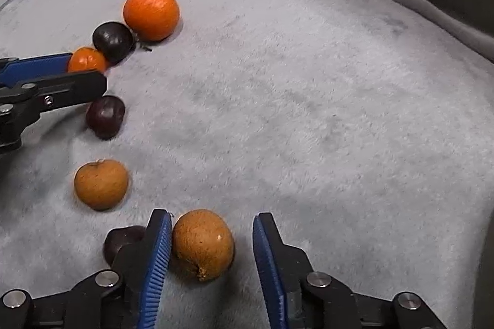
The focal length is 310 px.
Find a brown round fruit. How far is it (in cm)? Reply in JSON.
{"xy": [202, 245], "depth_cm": 11.6}
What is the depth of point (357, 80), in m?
0.161
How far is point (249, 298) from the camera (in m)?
0.123
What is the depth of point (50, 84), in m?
0.142
